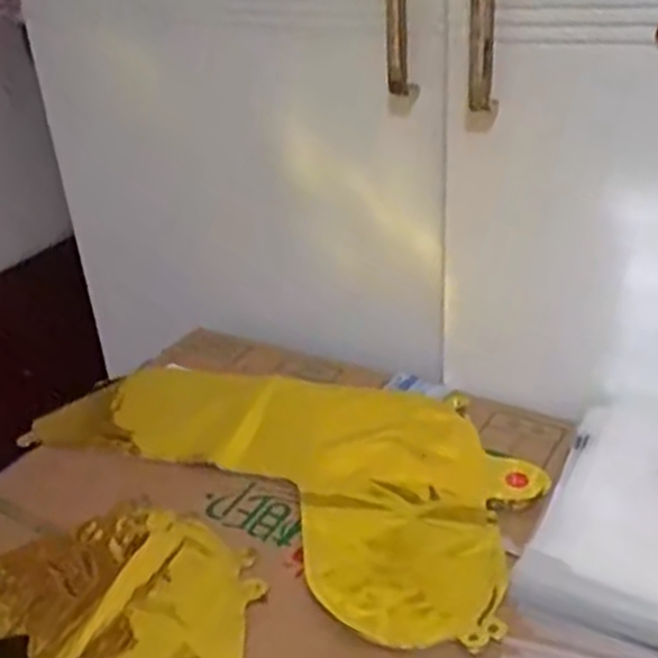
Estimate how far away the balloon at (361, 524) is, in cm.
63.9
